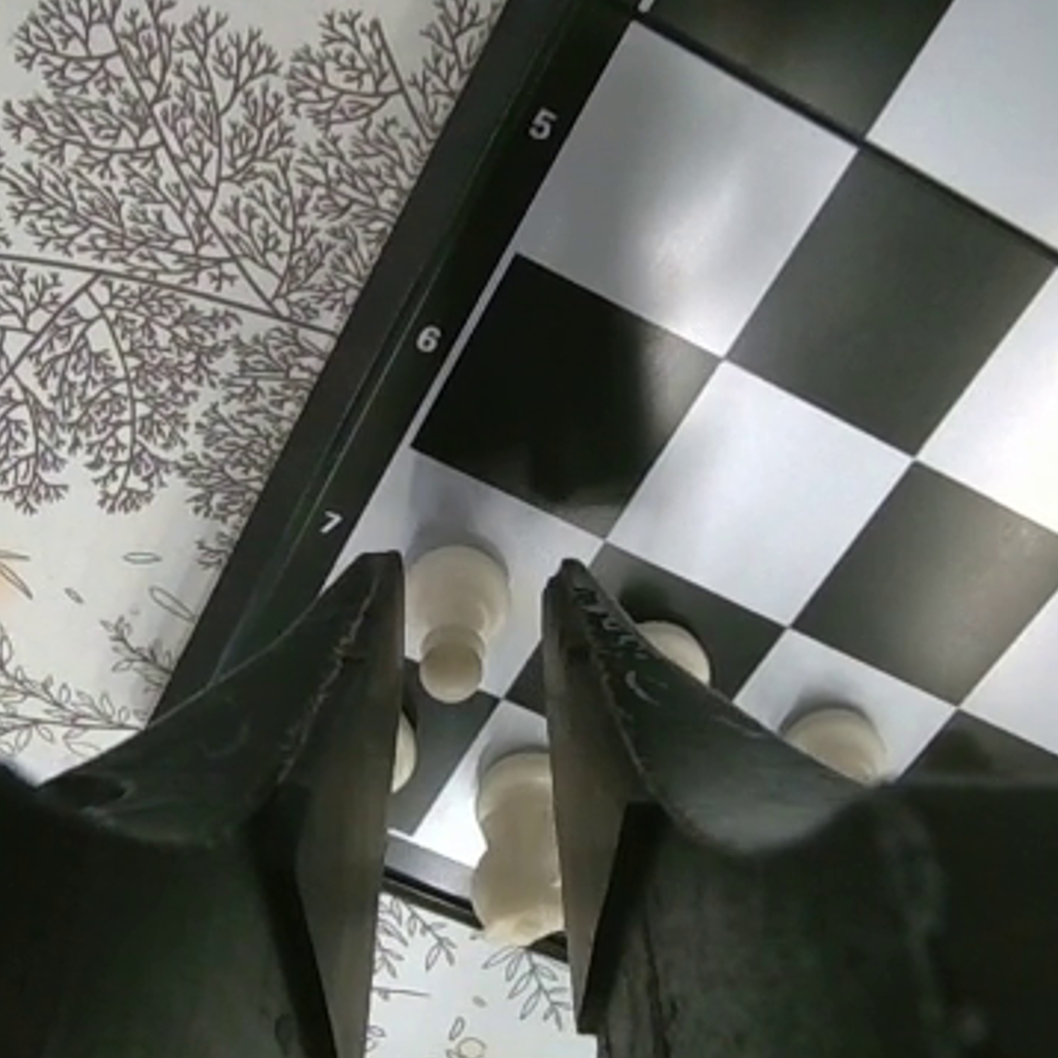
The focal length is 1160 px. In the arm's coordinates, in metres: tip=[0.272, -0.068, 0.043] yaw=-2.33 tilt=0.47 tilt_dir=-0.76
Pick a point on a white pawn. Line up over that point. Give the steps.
White pawn: pixel (456, 583)
Where the gripper would land: (469, 521)
Offset right in the image ≈ -0.002 m
Offset up in the image ≈ -0.008 m
Image right, in the arm's axes = (cos(yaw), sin(yaw)) = (cos(-2.33), sin(-2.33)) = (-0.688, -0.725)
Image up, in the arm's axes = (-sin(yaw), cos(yaw)) = (0.725, -0.688)
Move = offset right · image right + offset up · image up = -0.002 · (-0.688, -0.725) + (-0.008) · (0.725, -0.688) = (-0.004, 0.007) m
Goal = tip + move = (0.272, -0.068) + (-0.004, 0.007) = (0.268, -0.061) m
Distance to move = √((-0.004)² + 0.007²) = 0.008 m
Already lined up (within 0.02 m)? 0.008 < 0.02, so yes
